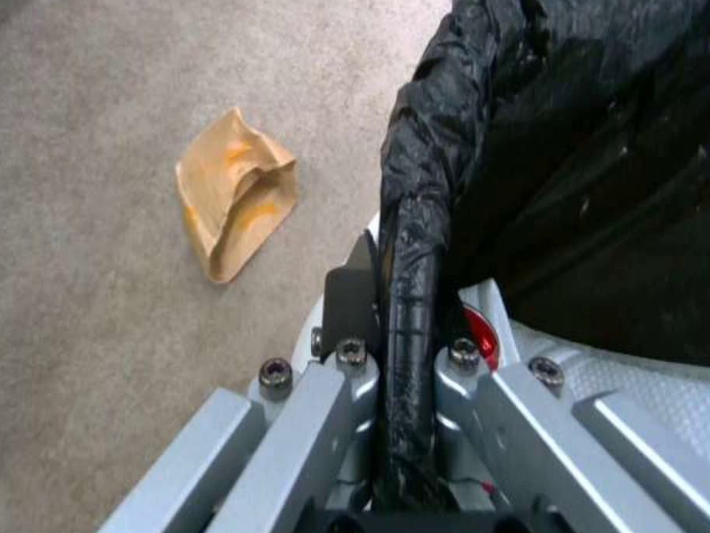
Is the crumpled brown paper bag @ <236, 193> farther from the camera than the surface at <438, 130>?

yep

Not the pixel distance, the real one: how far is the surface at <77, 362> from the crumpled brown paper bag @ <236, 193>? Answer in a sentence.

As the crow flies, the surface at <77, 362> to the crumpled brown paper bag @ <236, 193> is 227 mm.

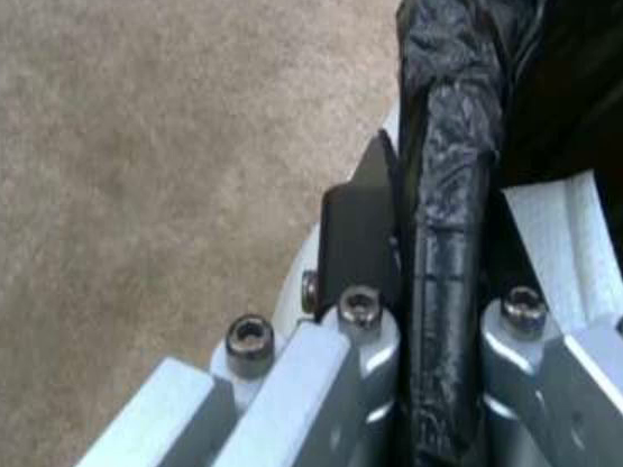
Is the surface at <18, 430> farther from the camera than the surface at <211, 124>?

nope

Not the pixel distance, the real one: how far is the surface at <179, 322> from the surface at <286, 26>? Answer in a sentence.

As the crow flies, the surface at <179, 322> to the surface at <286, 26> is 227 mm.

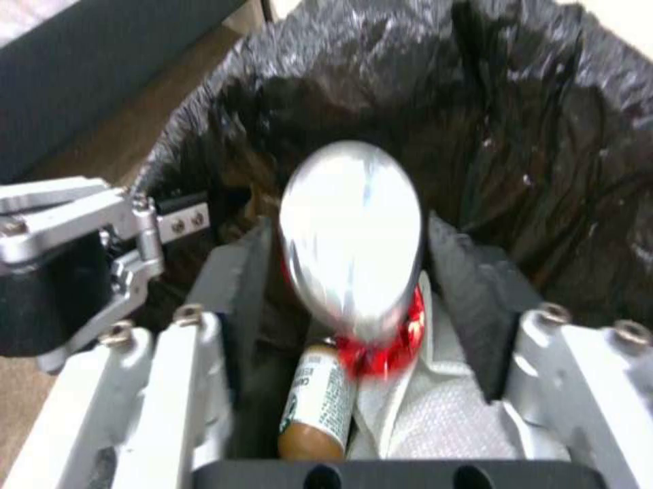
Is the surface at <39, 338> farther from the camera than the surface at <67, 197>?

nope

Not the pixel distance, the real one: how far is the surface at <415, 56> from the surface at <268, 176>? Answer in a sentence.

As the crow flies, the surface at <415, 56> to the surface at <268, 176> is 88 mm.

